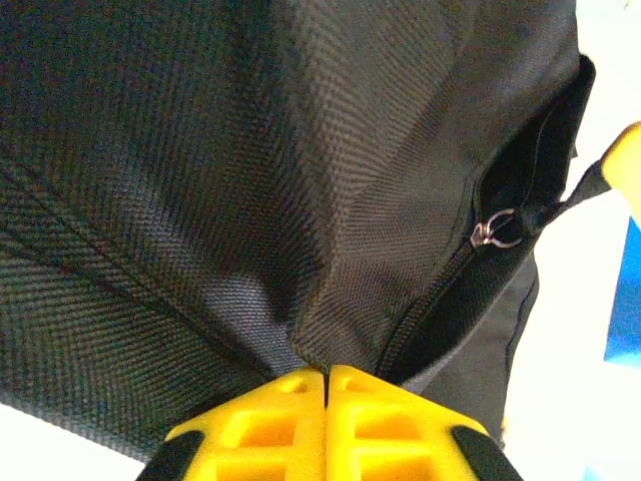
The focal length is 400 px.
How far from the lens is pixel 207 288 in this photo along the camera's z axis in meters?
0.081

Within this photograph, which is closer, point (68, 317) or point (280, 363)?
point (68, 317)

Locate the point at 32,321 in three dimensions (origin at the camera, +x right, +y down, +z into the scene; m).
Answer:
(-0.046, 0.013, 0.062)

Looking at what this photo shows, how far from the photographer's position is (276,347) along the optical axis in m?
0.095

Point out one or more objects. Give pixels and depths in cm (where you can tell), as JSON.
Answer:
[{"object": "zipper", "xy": [441, 291], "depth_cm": 14.8}, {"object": "table", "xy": [571, 402]}, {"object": "student bag", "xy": [251, 180]}]

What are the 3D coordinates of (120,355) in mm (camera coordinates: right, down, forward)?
(-37, 21, 72)

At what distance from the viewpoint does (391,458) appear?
5.8cm

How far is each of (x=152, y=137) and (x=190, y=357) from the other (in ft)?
0.148

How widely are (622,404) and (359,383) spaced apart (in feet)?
2.325

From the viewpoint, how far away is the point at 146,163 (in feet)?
0.219

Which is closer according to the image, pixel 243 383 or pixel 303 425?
pixel 303 425

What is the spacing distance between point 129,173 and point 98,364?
0.034m

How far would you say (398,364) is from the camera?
0.133 m

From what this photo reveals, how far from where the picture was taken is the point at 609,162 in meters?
0.110

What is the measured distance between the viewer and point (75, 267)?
6.6cm

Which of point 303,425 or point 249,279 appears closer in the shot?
point 303,425

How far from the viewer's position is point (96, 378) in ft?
0.228

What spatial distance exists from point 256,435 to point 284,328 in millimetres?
27
